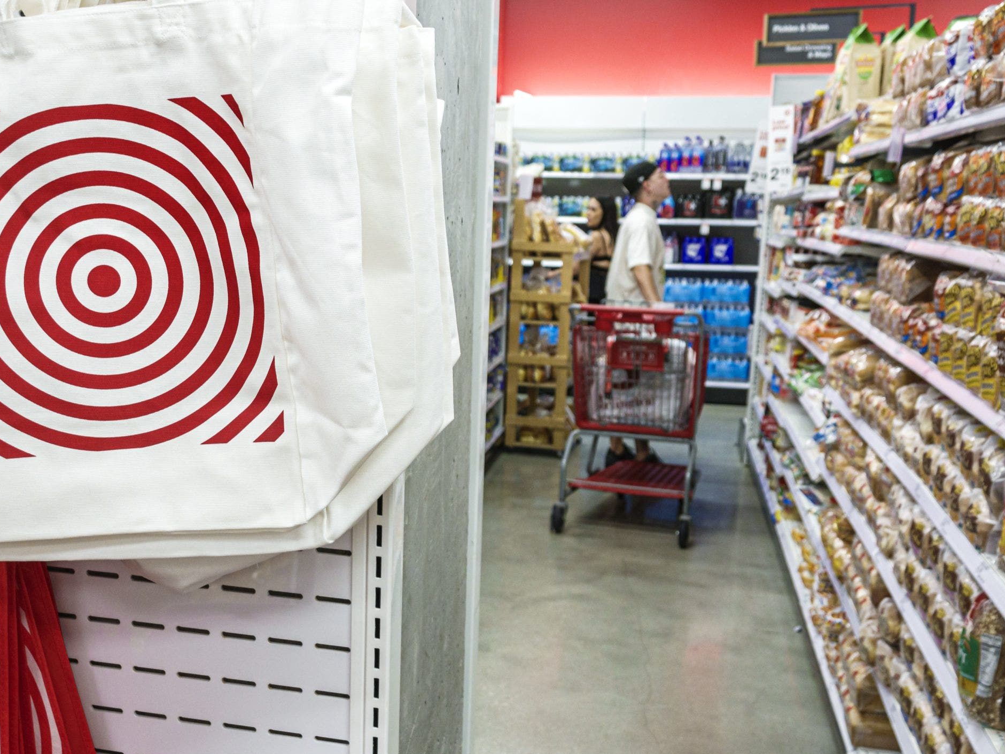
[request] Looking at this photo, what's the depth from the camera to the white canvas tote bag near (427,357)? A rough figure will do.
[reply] about 53 in
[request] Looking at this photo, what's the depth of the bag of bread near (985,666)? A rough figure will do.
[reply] about 93 in
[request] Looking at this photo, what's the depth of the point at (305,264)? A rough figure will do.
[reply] about 51 in
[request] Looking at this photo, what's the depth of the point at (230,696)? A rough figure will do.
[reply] about 61 in
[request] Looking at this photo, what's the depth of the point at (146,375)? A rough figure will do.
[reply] about 53 in
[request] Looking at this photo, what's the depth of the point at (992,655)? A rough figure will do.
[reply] about 92 in
